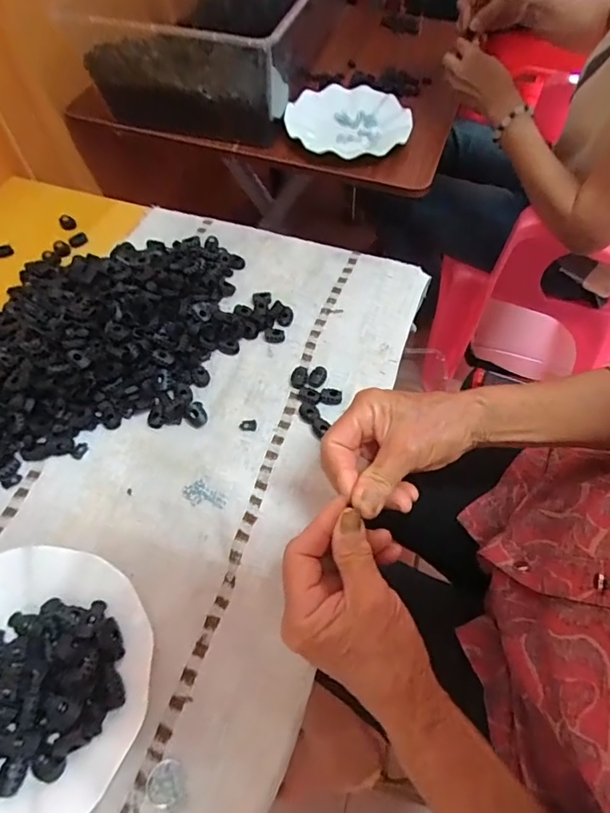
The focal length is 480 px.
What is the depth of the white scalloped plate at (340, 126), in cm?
71.6
